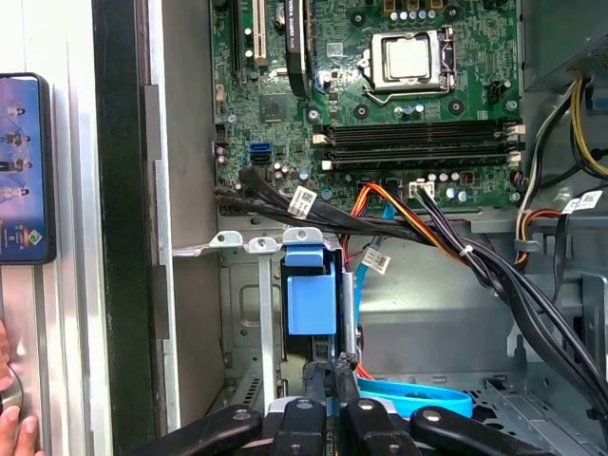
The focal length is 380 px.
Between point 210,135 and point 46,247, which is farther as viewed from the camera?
point 46,247

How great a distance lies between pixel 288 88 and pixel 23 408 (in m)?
0.374

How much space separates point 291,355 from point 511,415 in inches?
7.75

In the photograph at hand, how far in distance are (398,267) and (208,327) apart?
16.3 cm

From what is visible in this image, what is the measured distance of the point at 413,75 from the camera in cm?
29.5

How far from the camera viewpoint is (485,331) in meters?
0.318

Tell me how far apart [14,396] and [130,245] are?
0.305 meters

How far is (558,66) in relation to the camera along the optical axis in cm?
26.1

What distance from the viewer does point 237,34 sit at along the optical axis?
0.995ft

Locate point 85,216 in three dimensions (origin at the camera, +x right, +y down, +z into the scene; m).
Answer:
(-0.198, -0.015, 0.337)

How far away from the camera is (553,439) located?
0.227 meters

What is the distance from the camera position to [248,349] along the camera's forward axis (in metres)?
0.324

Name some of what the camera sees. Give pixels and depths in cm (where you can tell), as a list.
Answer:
- phone (24, 170): 32.5 cm
- blue flat cable (418, 394)

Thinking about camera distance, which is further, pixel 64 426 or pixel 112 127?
pixel 64 426

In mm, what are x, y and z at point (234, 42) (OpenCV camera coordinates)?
(-57, -155, 304)

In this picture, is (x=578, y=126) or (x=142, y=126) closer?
(x=142, y=126)

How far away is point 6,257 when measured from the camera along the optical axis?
0.329 meters

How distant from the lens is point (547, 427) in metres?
0.245
